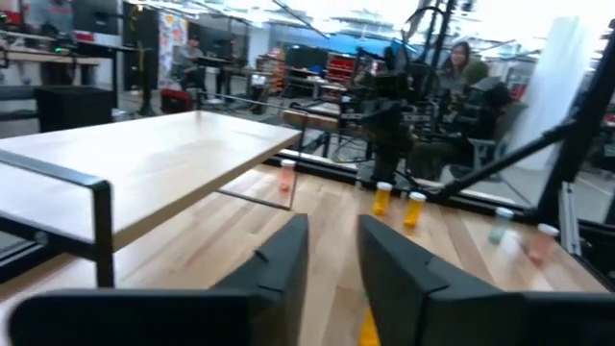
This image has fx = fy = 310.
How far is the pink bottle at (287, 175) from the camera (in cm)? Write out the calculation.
Actual span: about 6.5 cm
Edge pixels: (286, 191), (288, 160)
Span in pixels = sqrt((288 - 286)^2 + (191 - 160)^2) = 31 px
Distance = focal length * actual span / span in pixels = 310 * 6.5 / 31 = 65.0 cm
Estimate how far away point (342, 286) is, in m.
0.393
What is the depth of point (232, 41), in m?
4.325
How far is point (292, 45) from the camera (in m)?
4.141
